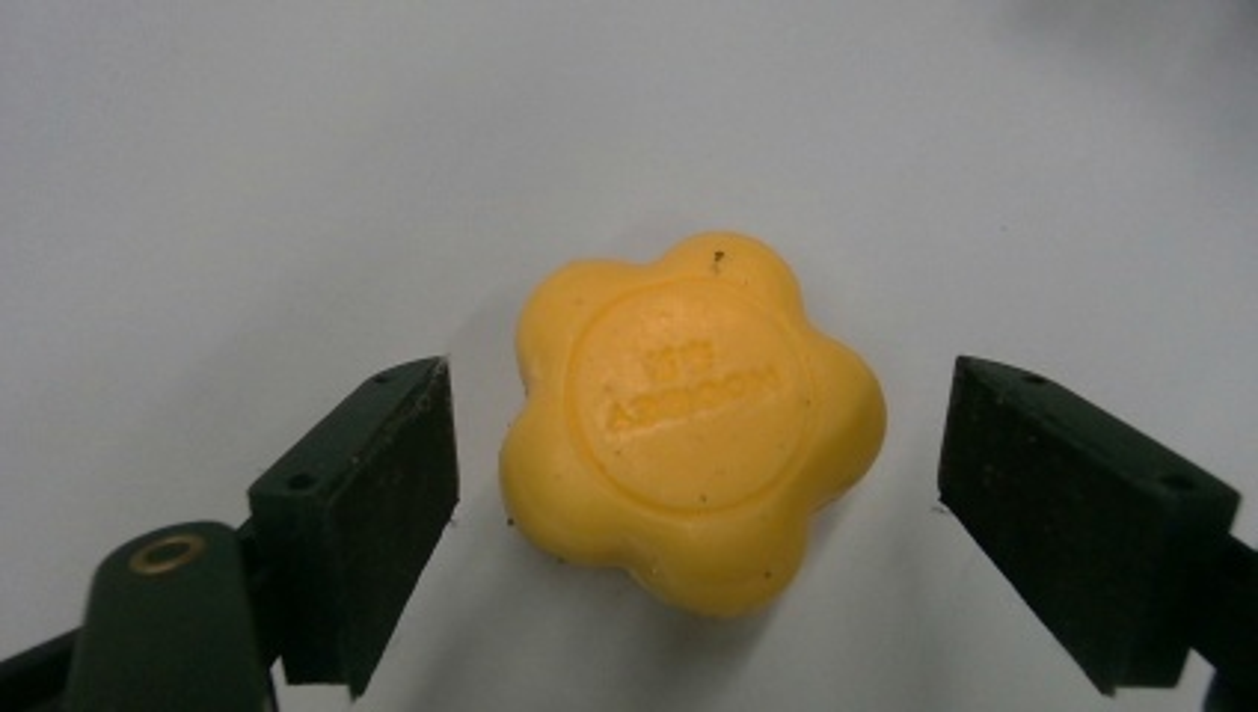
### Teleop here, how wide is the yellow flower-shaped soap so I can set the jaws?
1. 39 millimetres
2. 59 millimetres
2

